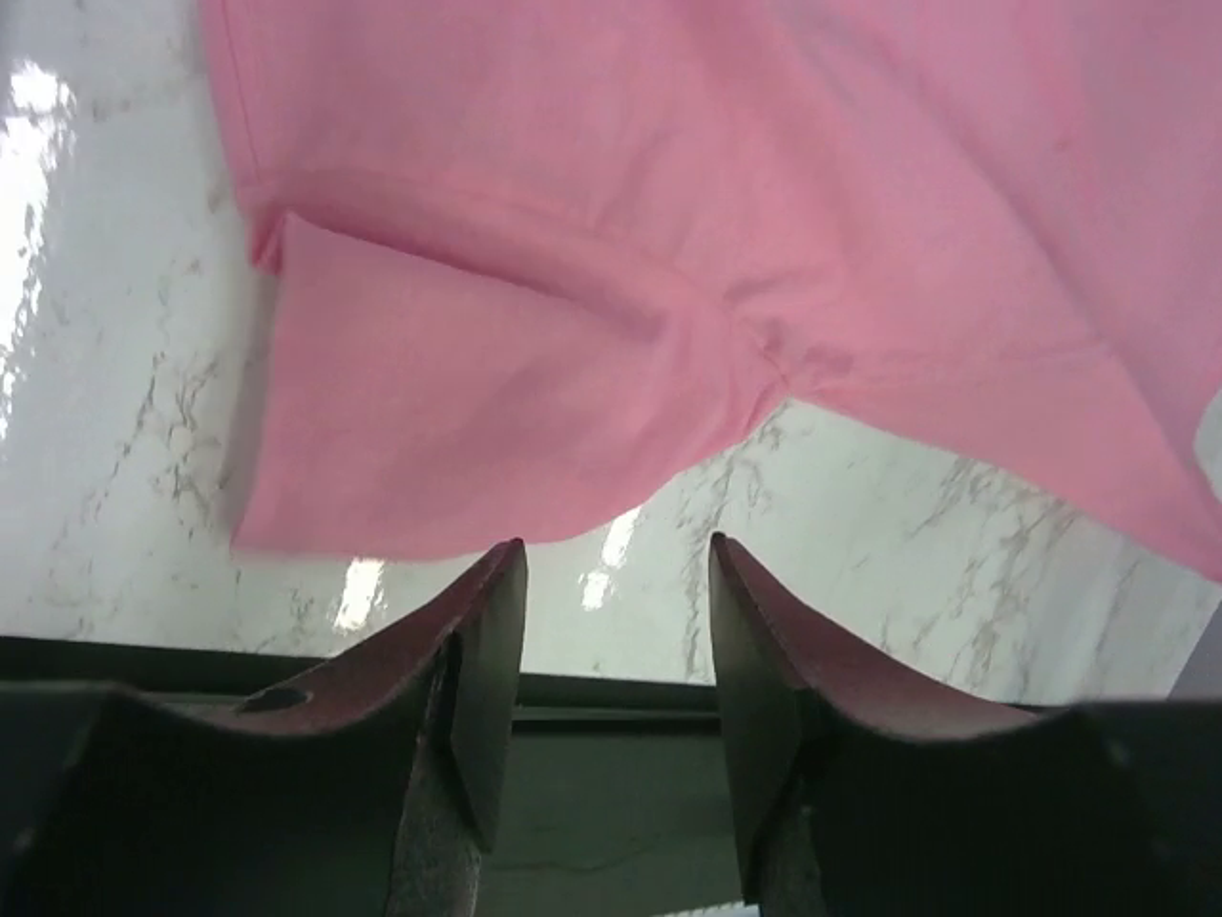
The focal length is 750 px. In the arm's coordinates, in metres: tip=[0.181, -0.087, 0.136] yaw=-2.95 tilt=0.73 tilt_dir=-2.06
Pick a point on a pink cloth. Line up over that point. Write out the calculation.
Pink cloth: at (569, 234)
Spot straight below the gripper: (433, 408)
Error right in the picture ≈ 0.051 m
Error up in the picture ≈ 0.055 m
Picture right, in the arm's axes = (cos(yaw), sin(yaw)) = (cos(-2.95), sin(-2.95)) = (-0.982, -0.190)
Picture up, in the arm's axes = (-sin(yaw), cos(yaw)) = (0.190, -0.982)
Move = error right · picture right + error up · picture up = 0.051 · (-0.982, -0.190) + 0.055 · (0.190, -0.982) = (-0.040, -0.064) m
Goal = tip + move = (0.181, -0.087) + (-0.040, -0.064) = (0.141, -0.151) m
Distance to move = √((-0.040)² + (-0.064)²) = 0.075 m
Lined up before the move (within 0.02 m)? 0.075 ≥ 0.02, so no
